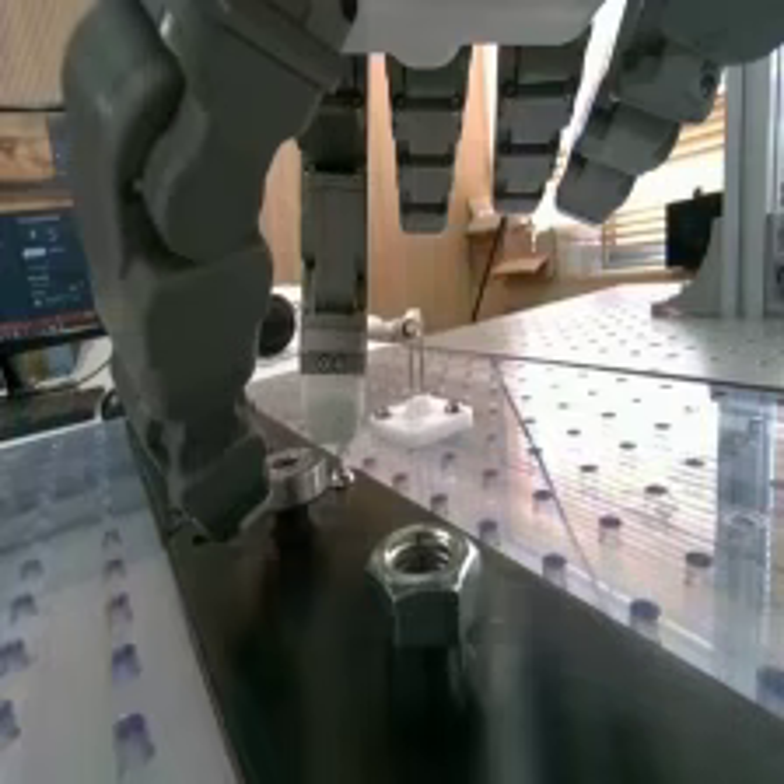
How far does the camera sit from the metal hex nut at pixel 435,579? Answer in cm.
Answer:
About 8.0cm.
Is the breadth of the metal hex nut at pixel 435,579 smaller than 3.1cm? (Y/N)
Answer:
Y.
